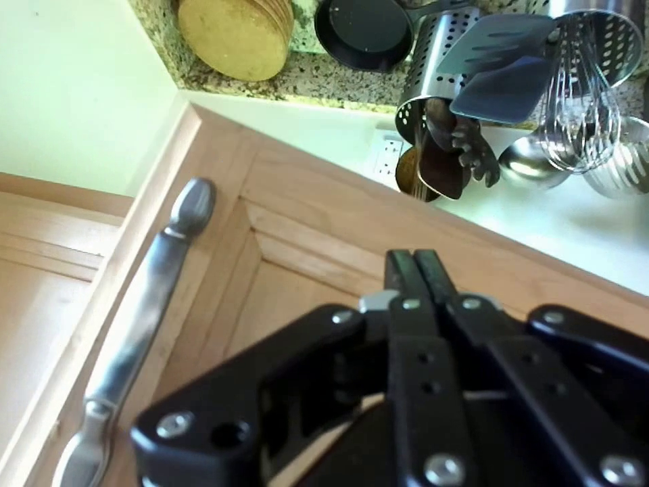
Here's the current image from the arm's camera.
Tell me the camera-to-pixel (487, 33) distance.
around 0.472 meters

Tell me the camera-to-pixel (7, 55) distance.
around 0.587 meters

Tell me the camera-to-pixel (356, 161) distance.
around 0.777 meters

